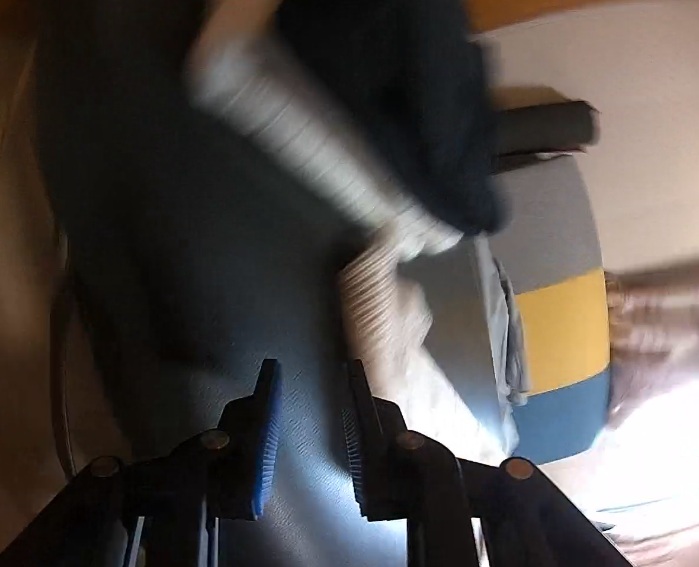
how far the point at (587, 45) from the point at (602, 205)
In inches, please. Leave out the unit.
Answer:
23.2
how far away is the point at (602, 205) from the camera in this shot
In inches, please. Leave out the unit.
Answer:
42.3
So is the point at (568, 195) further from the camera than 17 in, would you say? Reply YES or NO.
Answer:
YES
